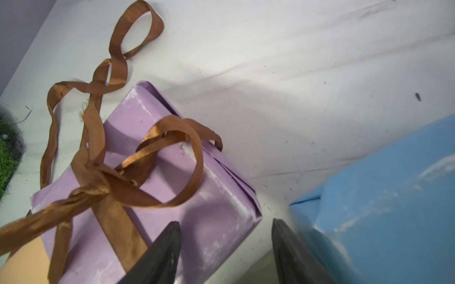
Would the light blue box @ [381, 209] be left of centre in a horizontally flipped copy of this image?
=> yes
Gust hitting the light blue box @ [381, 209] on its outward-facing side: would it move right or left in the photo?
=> left
